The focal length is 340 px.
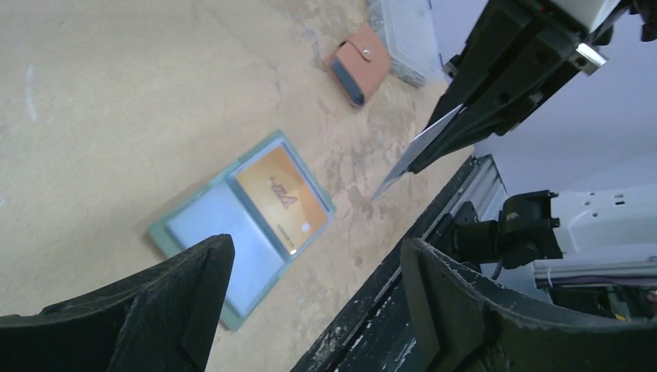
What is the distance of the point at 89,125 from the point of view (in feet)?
0.740

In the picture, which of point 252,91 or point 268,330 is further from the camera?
point 252,91

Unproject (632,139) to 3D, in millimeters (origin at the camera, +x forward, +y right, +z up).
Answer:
(574, 520, 84)

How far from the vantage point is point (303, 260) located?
32.4 cm

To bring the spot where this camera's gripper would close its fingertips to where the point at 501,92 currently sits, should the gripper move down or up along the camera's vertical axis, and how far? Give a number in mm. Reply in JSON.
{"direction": "up", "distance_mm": 87}

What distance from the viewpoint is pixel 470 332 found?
0.077 metres

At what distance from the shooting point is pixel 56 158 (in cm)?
20.9

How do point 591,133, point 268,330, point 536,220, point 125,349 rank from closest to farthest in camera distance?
1. point 125,349
2. point 268,330
3. point 536,220
4. point 591,133

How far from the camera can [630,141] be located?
1.893 feet

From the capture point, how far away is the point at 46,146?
0.678ft

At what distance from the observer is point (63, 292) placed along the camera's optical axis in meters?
0.197

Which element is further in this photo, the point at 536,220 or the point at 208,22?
the point at 536,220

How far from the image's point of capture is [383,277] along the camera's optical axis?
404 mm

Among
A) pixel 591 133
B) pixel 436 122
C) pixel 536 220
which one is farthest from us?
pixel 591 133

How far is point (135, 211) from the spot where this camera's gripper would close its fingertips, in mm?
156

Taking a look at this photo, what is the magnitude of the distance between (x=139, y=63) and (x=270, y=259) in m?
0.187

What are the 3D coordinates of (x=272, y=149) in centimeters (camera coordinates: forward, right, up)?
(30.4, -5.5, 3.5)

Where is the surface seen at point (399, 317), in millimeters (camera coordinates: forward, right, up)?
(398, 79, -155)

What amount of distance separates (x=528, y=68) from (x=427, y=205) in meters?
0.323

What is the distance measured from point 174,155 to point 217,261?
0.539 feet

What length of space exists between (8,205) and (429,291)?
23.3cm

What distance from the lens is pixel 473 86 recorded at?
0.228 metres

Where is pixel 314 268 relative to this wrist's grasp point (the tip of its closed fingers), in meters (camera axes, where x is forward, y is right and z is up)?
(0.184, -0.011, -0.056)

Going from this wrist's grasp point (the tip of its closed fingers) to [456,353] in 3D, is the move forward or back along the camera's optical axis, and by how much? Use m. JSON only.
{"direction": "back", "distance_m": 0.064}

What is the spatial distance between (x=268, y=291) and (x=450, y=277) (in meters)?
0.221

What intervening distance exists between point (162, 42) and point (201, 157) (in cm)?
10.2

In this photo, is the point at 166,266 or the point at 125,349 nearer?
the point at 125,349
